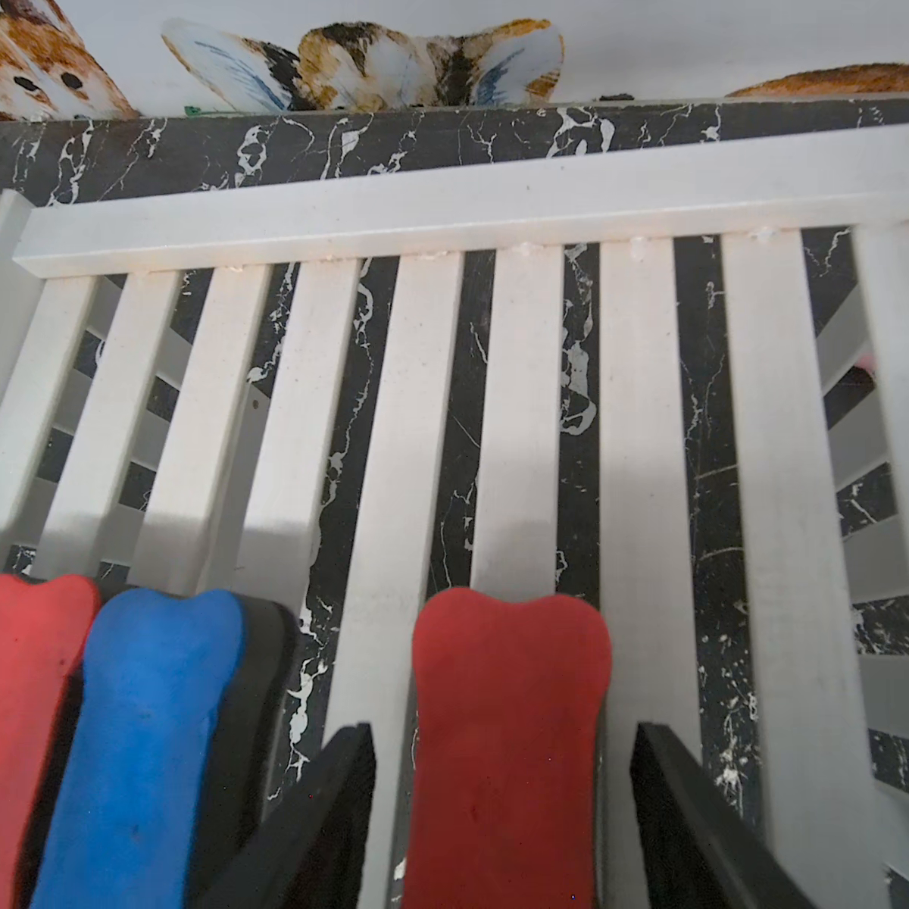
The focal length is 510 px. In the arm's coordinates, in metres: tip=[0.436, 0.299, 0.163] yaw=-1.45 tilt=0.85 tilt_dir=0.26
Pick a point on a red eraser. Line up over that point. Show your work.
Red eraser: pixel (511, 653)
Spot straight below the gripper: (507, 751)
Error right in the image ≈ 0.001 m
Error up in the image ≈ 0.016 m
Image right, in the arm's axes = (cos(yaw), sin(yaw)) = (cos(-1.45), sin(-1.45)) = (0.121, -0.993)
Image up, in the arm's axes = (-sin(yaw), cos(yaw)) = (0.993, 0.121)
Move = error right * image right + error up * image up = 0.001 * (0.121, -0.993) + 0.016 * (0.993, 0.121) = (0.016, 0.001) m
New position = tip + move = (0.436, 0.299) + (0.016, 0.001) = (0.452, 0.300) m
Distance to move = sqrt(0.016^2 + 0.001^2) = 0.016 m
Lined up to begin with (within 0.02 m)? 0.016 < 0.02, so yes
